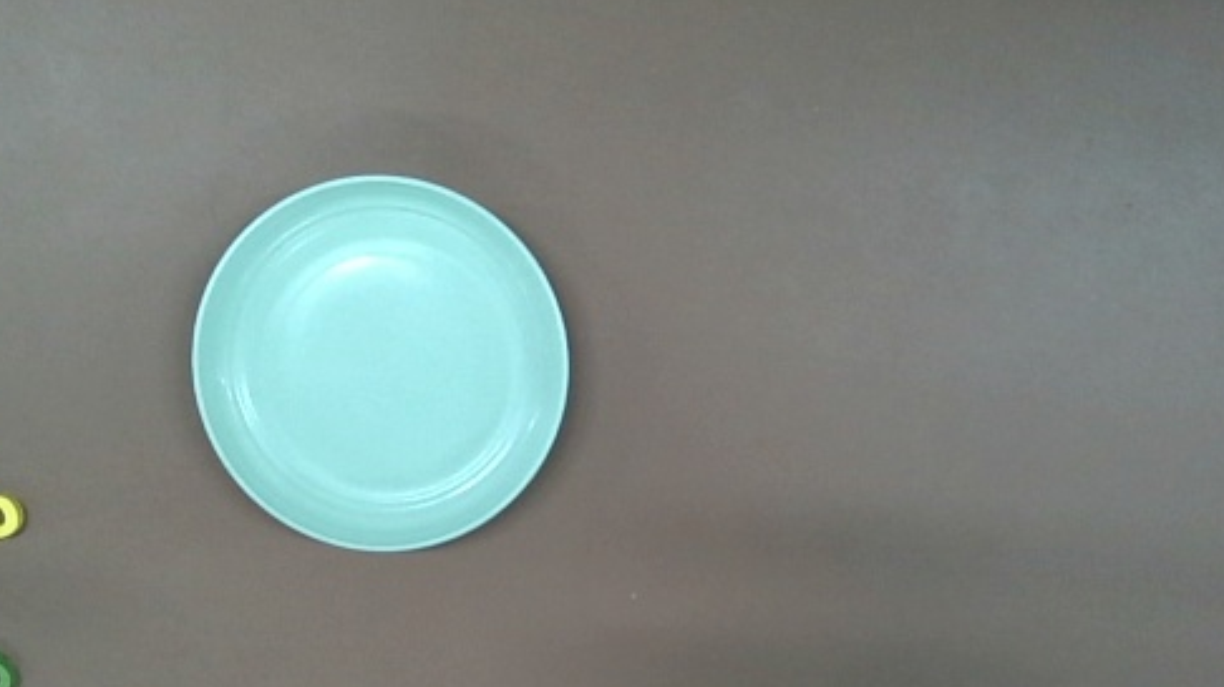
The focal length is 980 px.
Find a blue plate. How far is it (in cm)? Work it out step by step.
Pixel: (381, 353)
Opposite edges: (192, 363), (567, 363)
Apparent size = 567 − 192 = 375 px
Physical size ≈ 19.9 cm
Distance = focal length × physical size ÷ apparent size = 980 × 19.9 ÷ 375 = 52.0 cm
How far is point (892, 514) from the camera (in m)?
0.56
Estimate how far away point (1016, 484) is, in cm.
55.3
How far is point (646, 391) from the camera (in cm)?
54.3
